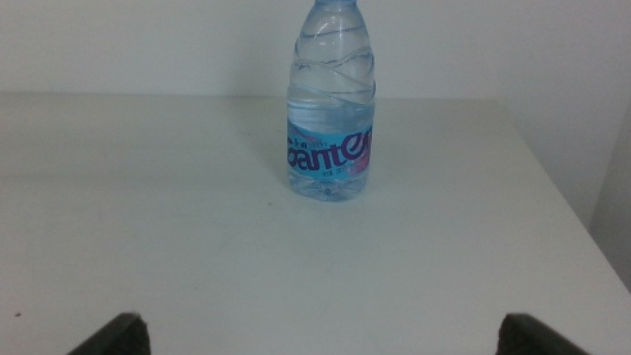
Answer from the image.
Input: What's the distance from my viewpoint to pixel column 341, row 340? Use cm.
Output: about 32.7 cm
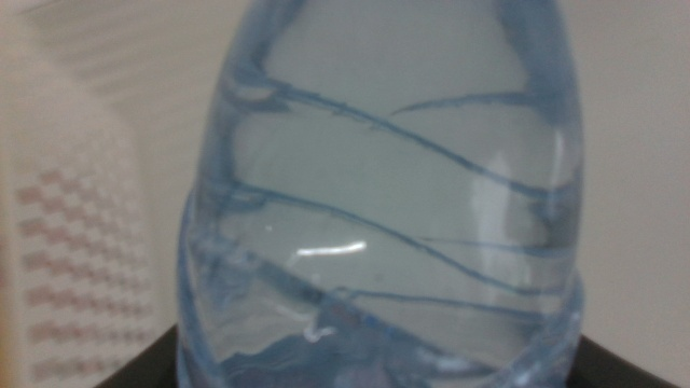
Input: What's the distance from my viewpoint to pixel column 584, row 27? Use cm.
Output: about 36.5 cm
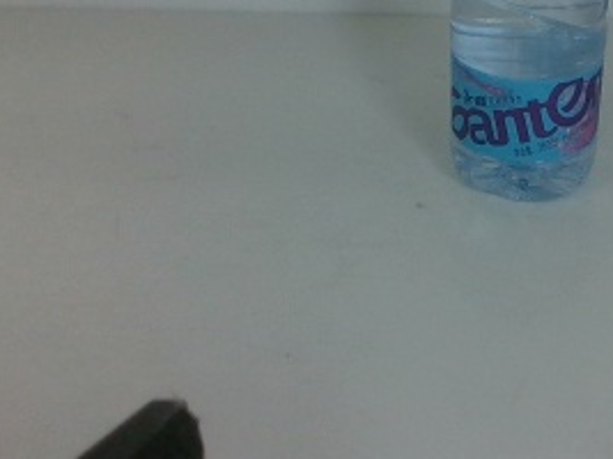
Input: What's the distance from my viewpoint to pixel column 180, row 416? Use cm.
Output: about 11.4 cm
